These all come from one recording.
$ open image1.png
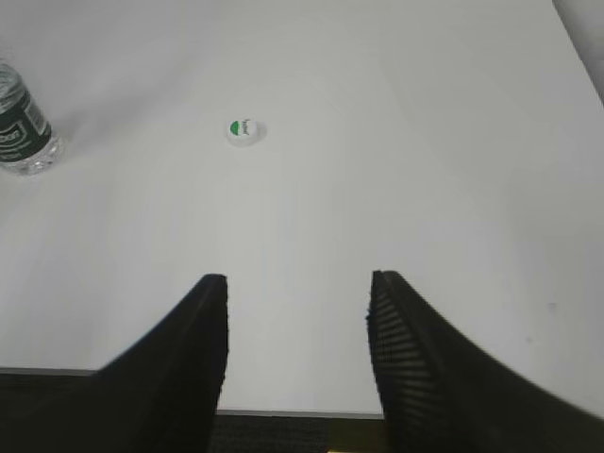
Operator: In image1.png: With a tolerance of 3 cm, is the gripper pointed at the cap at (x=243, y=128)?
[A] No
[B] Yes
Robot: A
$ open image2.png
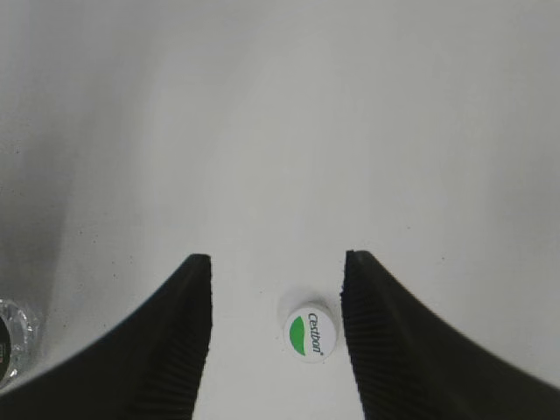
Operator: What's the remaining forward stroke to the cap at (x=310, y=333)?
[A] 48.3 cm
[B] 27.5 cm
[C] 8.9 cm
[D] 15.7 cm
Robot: C
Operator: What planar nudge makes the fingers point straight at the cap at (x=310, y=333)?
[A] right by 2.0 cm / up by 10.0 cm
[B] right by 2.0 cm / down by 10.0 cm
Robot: B
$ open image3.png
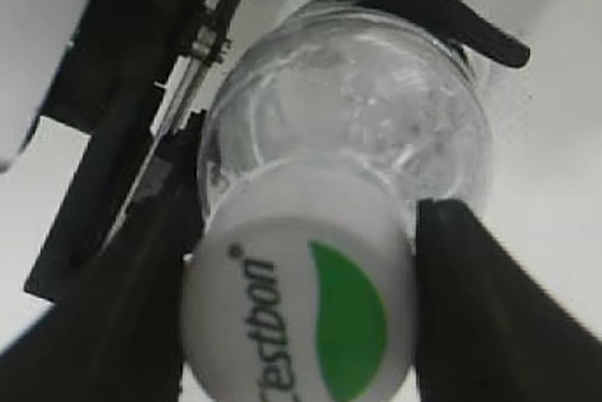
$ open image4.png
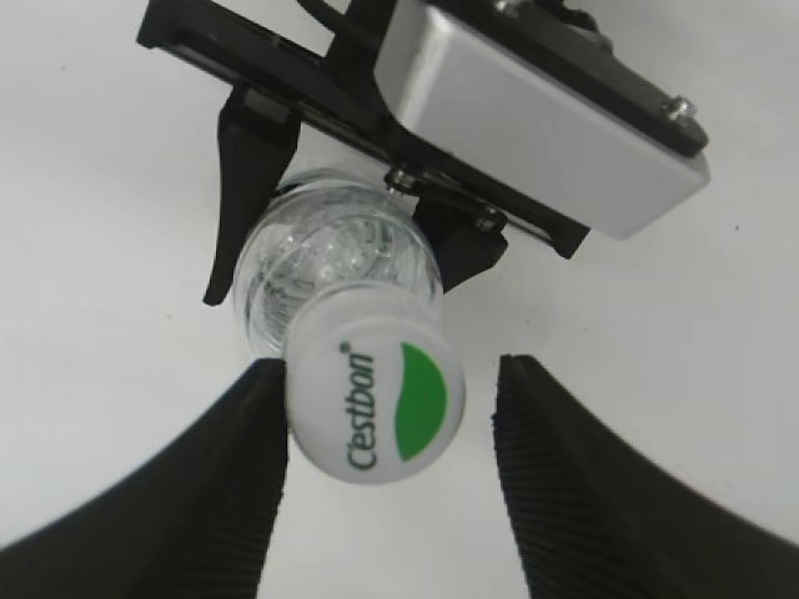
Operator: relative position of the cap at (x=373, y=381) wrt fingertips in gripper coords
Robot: left by 0.4 cm / up by 1.5 cm / back by 1.4 cm
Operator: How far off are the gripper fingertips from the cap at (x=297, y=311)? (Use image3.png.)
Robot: 2.0 cm
